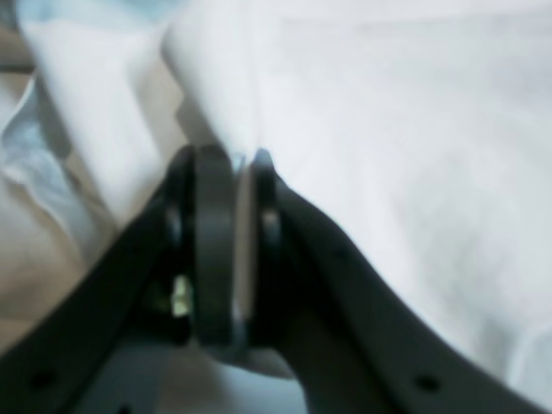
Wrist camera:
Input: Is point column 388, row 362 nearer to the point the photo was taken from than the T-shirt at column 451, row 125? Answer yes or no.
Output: Yes.
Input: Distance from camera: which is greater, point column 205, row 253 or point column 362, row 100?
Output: Point column 362, row 100.
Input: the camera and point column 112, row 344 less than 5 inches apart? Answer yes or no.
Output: Yes.
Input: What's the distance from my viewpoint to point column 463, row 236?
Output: 6.2 inches.
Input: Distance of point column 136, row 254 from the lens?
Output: 3.2 inches.
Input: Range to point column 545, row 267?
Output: 6.3 inches.
